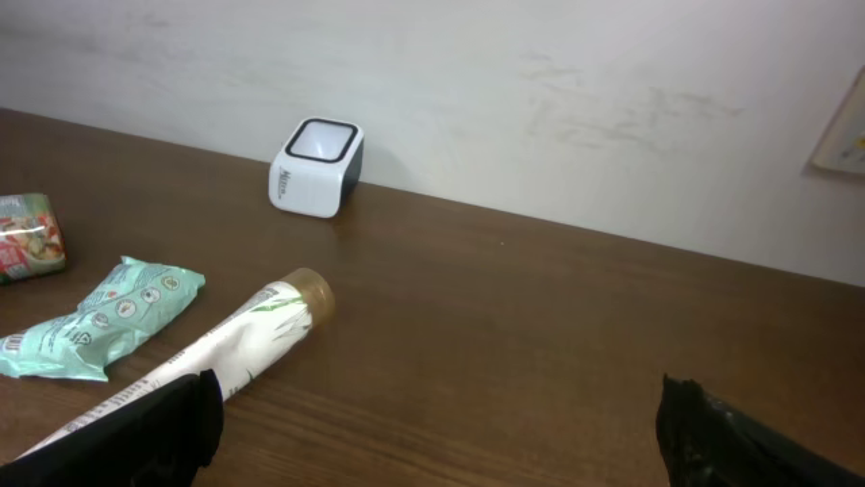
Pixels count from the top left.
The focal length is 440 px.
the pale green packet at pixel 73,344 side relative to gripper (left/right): Left
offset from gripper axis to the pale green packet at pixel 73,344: Left: 19.7 cm and down: 7.9 cm
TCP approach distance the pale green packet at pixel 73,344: 12.2 cm
